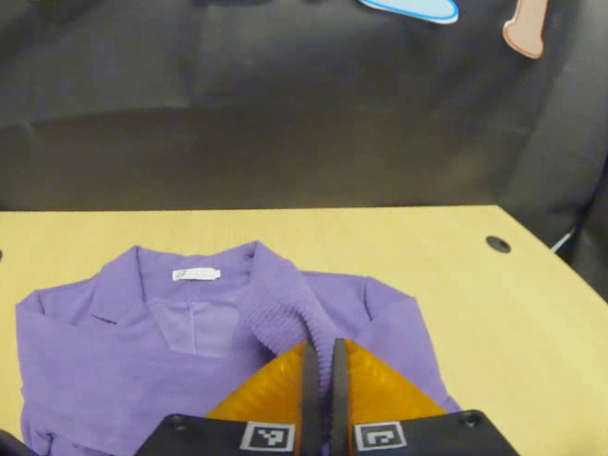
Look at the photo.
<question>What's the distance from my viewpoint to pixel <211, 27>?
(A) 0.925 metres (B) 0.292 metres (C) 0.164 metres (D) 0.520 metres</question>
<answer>B</answer>
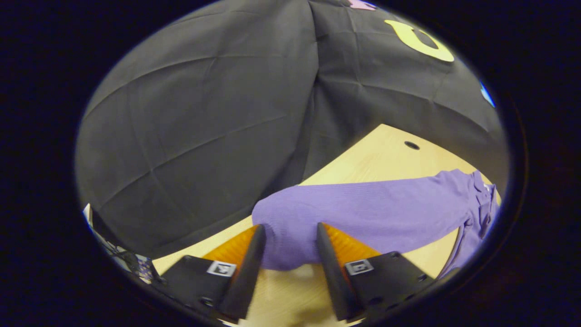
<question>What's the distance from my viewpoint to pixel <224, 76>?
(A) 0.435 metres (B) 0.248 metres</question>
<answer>B</answer>
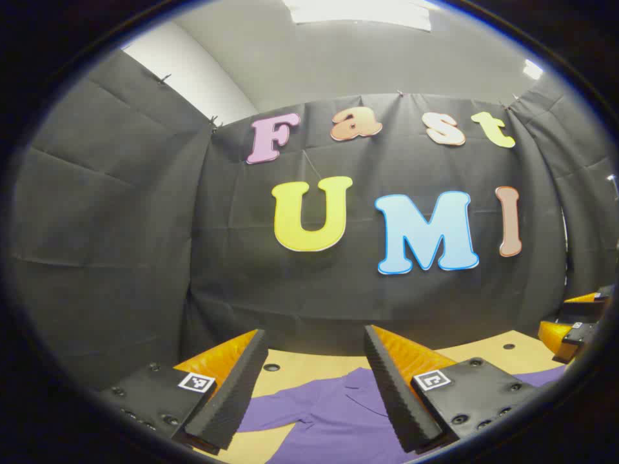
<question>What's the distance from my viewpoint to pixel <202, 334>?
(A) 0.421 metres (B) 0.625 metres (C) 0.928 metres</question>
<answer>A</answer>
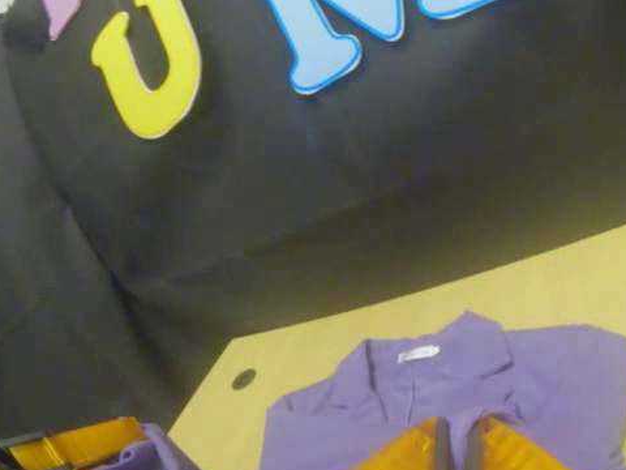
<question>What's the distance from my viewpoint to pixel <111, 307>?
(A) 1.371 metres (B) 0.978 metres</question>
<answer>B</answer>
